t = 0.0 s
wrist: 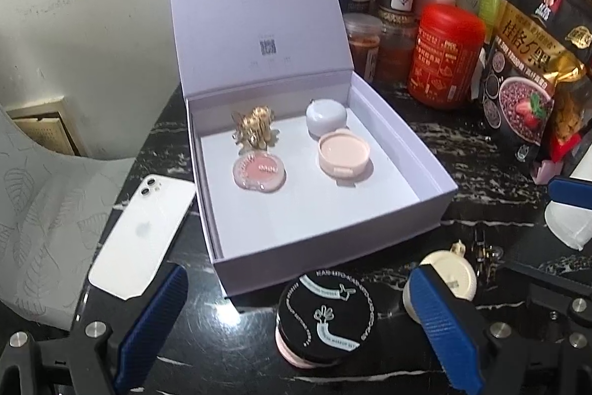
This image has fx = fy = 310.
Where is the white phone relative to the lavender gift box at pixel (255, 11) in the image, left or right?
left
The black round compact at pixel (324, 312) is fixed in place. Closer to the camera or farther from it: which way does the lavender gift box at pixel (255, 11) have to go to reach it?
closer
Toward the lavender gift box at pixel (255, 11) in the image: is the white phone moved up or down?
up
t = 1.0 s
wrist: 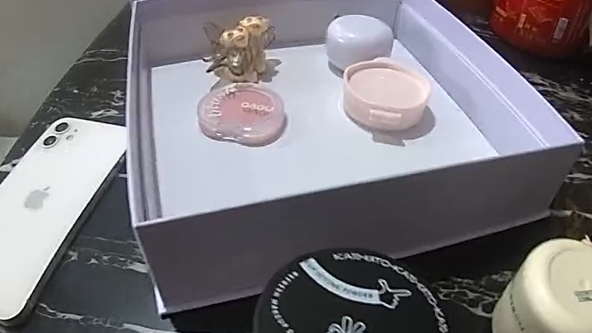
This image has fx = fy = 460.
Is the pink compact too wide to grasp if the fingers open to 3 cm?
Yes
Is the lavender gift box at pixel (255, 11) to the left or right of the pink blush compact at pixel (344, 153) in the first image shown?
left
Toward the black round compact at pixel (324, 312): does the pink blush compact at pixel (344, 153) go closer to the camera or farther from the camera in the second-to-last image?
closer
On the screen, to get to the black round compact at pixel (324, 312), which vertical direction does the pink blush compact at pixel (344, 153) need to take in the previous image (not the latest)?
down
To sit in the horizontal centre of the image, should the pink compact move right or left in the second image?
left
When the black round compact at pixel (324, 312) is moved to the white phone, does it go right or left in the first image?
left
